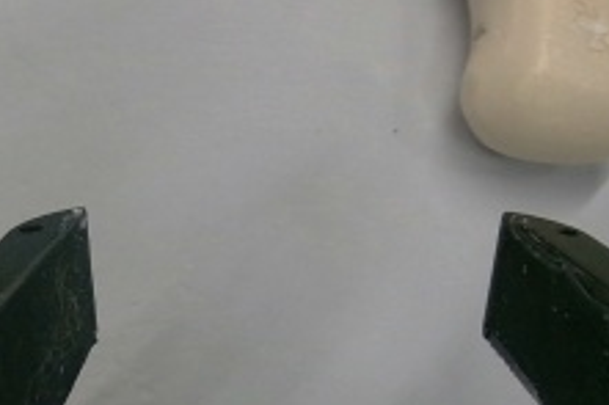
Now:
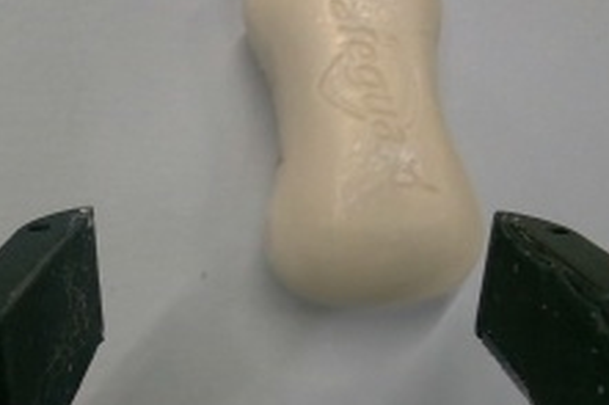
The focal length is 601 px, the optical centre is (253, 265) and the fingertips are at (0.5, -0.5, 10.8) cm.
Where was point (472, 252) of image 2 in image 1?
out of view
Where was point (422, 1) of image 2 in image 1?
out of view
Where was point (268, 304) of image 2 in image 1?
[448, 162]
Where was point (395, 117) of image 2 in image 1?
out of view
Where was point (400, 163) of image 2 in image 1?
[594, 34]
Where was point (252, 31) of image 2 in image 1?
out of view
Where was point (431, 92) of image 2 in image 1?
out of view
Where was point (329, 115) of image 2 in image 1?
out of view
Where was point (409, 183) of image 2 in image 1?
[600, 50]
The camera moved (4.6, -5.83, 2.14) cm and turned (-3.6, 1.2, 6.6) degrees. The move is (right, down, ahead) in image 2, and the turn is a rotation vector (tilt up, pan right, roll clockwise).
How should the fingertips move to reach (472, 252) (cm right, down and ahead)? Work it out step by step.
In image 1: out of view, so can't triangulate
Depth by eye ≈ 13.8 cm
Right of the camera = (x − centre x) × depth / focal length = (472 − 253) × 13.8 / 601 = 5.0 cm
Down from the camera = (y − centre y) × depth / focal length = (252 − 265) × 13.8 / 601 = -0.3 cm
From the fingertips = (right, down, depth) − fingertips = (5.0, -0.3, 13.8) − (0.5, -0.5, 10.8) = (4.5, 0.2, 3.0) cm
Between the fingers? no
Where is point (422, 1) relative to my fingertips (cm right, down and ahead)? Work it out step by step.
In image 1: out of view, so can't triangulate
Depth by eye ≈ 14.5 cm
Right of the camera = (x − centre x) × depth / focal length = (422 − 253) × 14.5 / 601 = 4.1 cm
Down from the camera = (y − centre y) × depth / focal length = (1 − 265) × 14.5 / 601 = -6.4 cm
From the fingertips = (right, down, depth) − fingertips = (4.1, -6.4, 14.5) − (0.5, -0.5, 10.8) = (3.6, -5.9, 3.7) cm
Between the fingers? no
